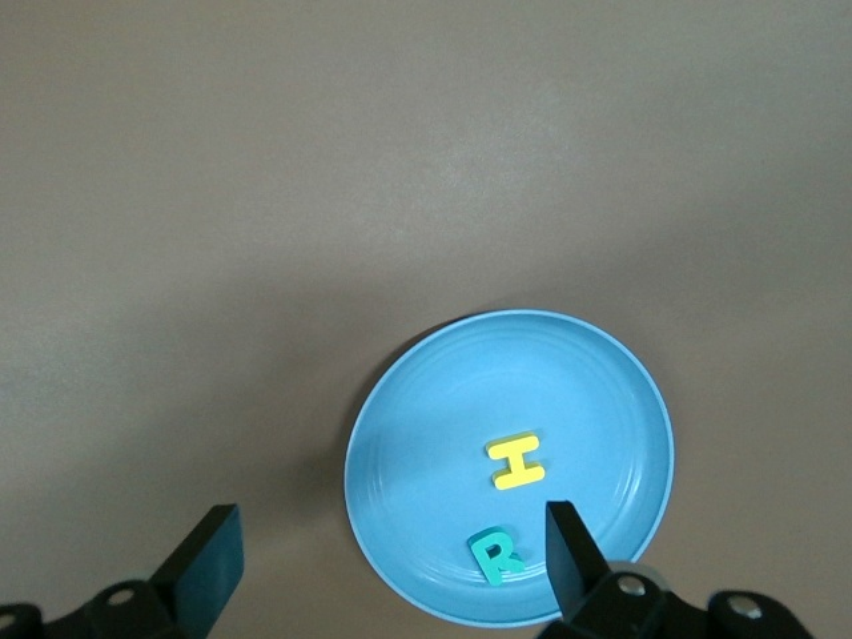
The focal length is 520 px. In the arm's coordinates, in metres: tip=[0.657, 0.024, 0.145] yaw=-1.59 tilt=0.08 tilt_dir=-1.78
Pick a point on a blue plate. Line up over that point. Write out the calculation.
Blue plate: at (503, 373)
Going straight down, the gripper lands at: (388, 395)
Error right in the picture: about 0.070 m
Error up in the picture: about 0.009 m
Picture right, in the arm's axes = (cos(yaw), sin(yaw)) = (cos(-1.59), sin(-1.59)) = (-0.019, -1.000)
Picture up, in the arm's axes = (-sin(yaw), cos(yaw)) = (1.000, -0.019)
Move = error right * picture right + error up * picture up = 0.070 * (-0.019, -1.000) + 0.009 * (1.000, -0.019) = (0.008, -0.070) m
New position = tip + move = (0.657, 0.024) + (0.008, -0.070) = (0.665, -0.046) m
Distance to move = sqrt(0.008^2 + (-0.070)^2) = 0.070 m
Lined up before moving (within 0.02 m)? 0.070 >= 0.02, so no
